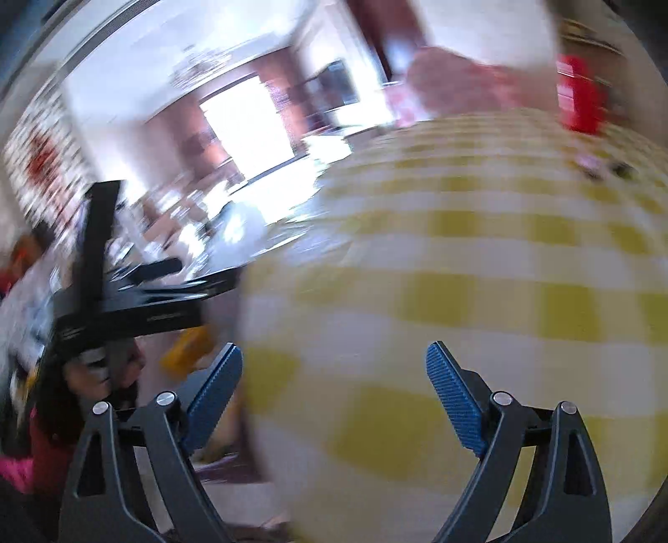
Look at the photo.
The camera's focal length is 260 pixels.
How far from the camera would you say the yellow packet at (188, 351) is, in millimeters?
390 mm

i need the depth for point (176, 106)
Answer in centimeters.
350.4 cm

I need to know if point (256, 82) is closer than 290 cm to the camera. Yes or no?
No

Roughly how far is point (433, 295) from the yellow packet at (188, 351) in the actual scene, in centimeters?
40.8 cm

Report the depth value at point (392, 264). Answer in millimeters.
251 mm

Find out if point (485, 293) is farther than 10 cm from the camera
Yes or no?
Yes

